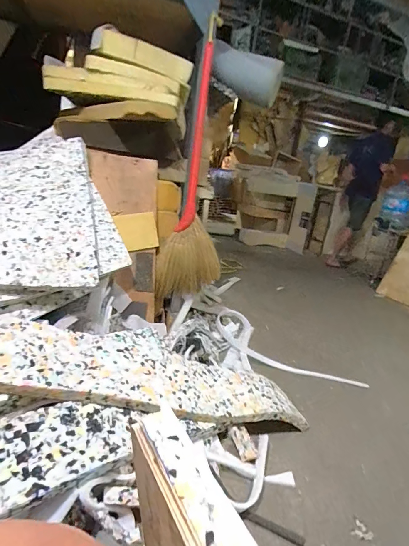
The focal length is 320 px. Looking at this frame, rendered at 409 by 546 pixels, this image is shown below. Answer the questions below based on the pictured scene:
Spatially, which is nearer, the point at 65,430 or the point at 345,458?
the point at 65,430

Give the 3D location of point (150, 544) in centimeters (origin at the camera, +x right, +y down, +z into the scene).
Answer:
(-7.0, 35.1, 41.8)

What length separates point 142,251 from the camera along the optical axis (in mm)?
1329

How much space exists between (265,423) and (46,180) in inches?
44.41

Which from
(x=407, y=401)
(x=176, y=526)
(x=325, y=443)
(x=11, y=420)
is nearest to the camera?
(x=176, y=526)

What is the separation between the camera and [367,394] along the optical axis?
1.42m

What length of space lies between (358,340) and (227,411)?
3.865 feet

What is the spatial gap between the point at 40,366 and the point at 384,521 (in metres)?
0.98

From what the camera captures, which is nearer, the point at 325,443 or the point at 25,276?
the point at 25,276

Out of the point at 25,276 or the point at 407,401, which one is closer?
the point at 25,276

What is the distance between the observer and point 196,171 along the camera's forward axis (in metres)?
1.32

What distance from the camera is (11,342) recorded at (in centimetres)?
79.0

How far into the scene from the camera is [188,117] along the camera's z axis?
159.7cm

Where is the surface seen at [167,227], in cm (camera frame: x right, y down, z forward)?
(-15.7, -19.4, 138.3)

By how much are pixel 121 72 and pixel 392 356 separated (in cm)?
185.6

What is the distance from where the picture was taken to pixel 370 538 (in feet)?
2.60

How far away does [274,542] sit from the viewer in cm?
76.1

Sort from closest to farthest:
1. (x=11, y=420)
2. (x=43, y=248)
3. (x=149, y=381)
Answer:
(x=11, y=420) < (x=149, y=381) < (x=43, y=248)

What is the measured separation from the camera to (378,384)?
4.887 ft

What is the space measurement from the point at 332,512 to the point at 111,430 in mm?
619

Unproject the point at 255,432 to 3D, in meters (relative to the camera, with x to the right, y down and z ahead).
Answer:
(0.171, 0.534, 1.085)

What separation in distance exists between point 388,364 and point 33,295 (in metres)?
1.62

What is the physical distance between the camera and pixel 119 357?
3.063ft
